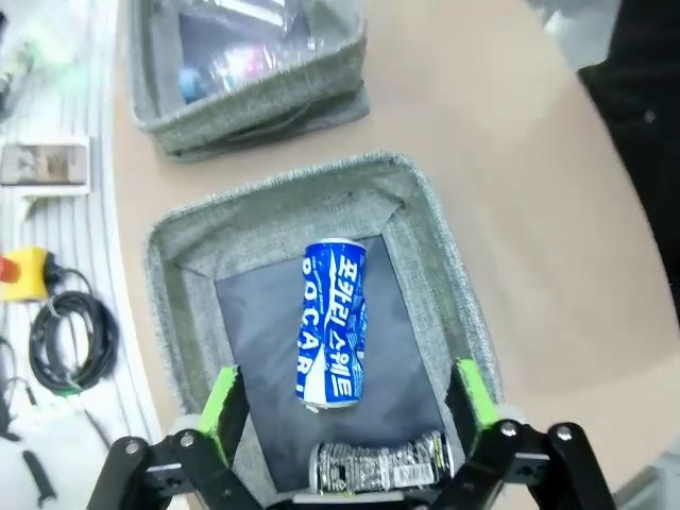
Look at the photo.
Prompt: From this photo, how wide is the blue can at (332, 340) (cm)?
Response: roughly 5.2 cm

Prompt: How long is the blue can at (332, 340) (cm)?
Response: roughly 12.8 cm

